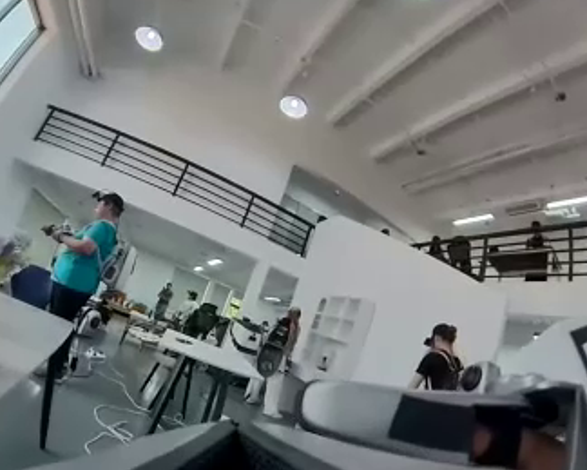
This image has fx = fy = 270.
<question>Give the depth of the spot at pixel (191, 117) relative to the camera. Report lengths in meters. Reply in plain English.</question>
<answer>The z-distance from the camera to the spot at pixel (191, 117) is 5.619m.</answer>
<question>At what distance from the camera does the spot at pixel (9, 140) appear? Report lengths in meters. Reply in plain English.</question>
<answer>From where the picture was taken, the spot at pixel (9, 140) is about 3.209m away.</answer>
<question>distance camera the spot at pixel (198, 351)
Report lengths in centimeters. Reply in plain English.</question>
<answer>Looking through the camera, the spot at pixel (198, 351) is about 174.7cm away.</answer>
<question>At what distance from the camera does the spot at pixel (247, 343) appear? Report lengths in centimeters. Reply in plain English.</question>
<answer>The camera sees the spot at pixel (247, 343) at a depth of 429.2cm.</answer>
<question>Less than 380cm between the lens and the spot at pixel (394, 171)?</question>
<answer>no</answer>
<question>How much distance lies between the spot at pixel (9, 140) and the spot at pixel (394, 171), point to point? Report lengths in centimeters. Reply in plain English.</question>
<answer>The spot at pixel (394, 171) lies at a distance from the spot at pixel (9, 140) of about 922.6cm.</answer>
